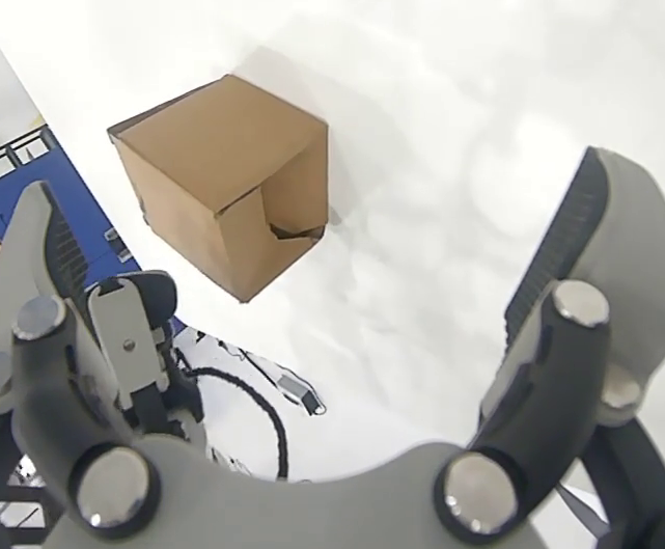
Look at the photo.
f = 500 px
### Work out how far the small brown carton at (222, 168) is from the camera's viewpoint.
231 millimetres

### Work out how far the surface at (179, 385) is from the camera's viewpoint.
283 millimetres

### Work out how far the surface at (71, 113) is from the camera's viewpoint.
554 millimetres

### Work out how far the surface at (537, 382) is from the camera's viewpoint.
73 millimetres

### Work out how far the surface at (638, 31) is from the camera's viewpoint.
136 millimetres

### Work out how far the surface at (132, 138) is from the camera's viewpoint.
242 millimetres

